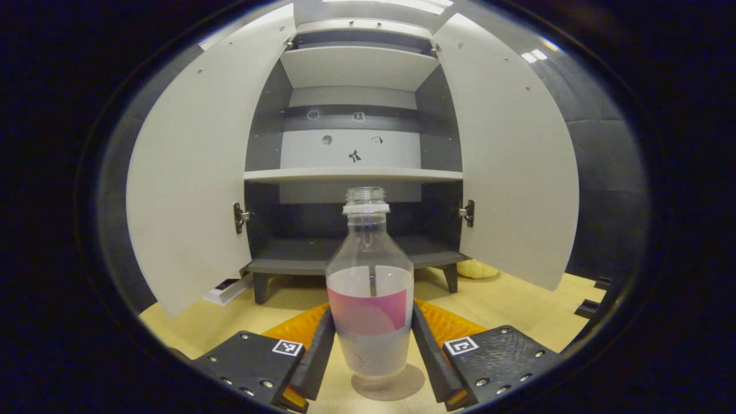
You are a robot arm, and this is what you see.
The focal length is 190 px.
Operator: The cabinet at 353,172 — depth? (in m)
Robot: 0.312m.
Operator: Point 330,226 — depth? (in m)
Robot: 0.555m.
Operator: Point 385,84 — depth? (in m)
Robot: 0.561m.
Operator: Point 249,212 — depth? (in m)
Robot: 0.343m.
Operator: Point 246,322 — depth? (in m)
Robot: 0.256m.
Operator: Point 349,171 — depth? (in m)
Robot: 0.311m.
Operator: Which one is farther, camera-wise: point 222,130 or point 282,83?
Robot: Point 282,83.
Operator: I'd like to know the distance between point 282,83 and the cabinet at 353,172. (in m)
Robot: 0.504m.
